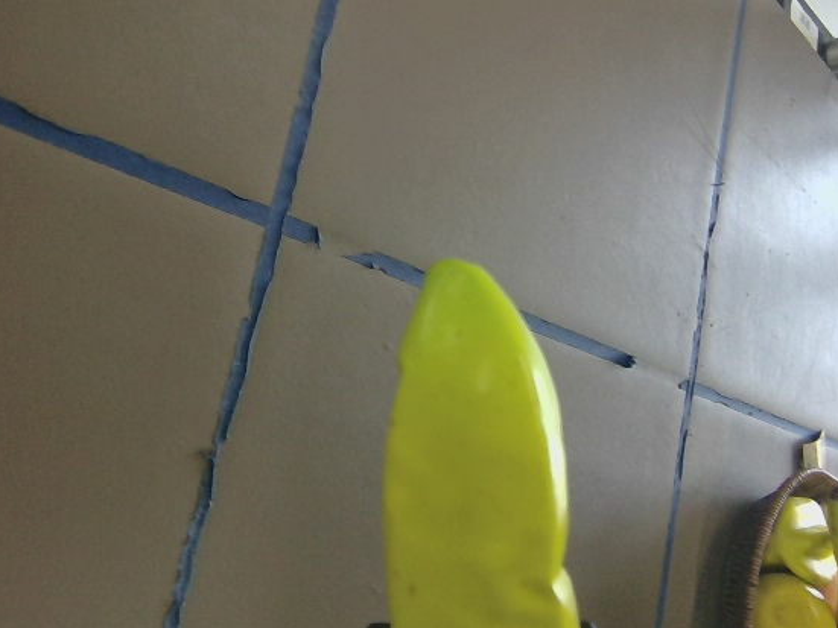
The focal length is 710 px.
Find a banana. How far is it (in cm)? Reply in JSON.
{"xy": [476, 507], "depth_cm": 12.0}
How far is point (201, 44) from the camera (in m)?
0.312
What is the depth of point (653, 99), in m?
0.551
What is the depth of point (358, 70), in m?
0.367
